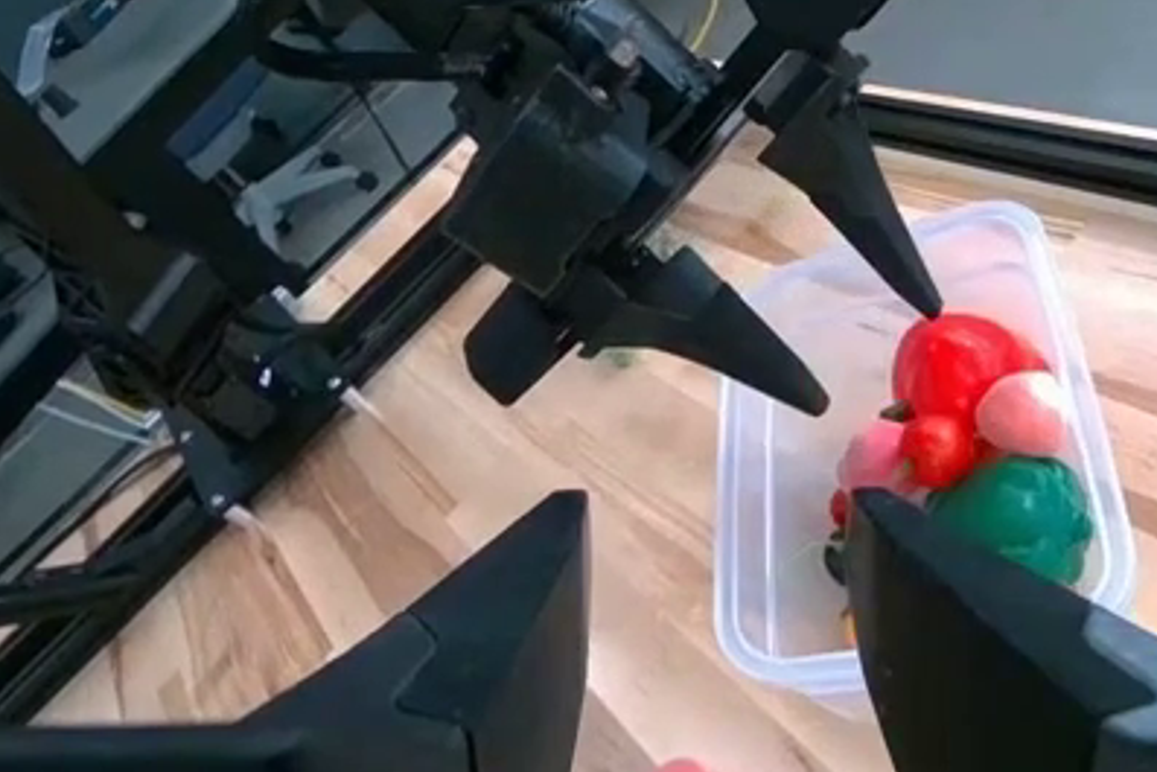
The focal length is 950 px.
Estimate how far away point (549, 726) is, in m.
0.081
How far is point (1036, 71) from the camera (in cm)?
187.4
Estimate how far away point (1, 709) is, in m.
0.614
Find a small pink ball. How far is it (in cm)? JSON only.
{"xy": [1021, 406], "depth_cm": 31.8}
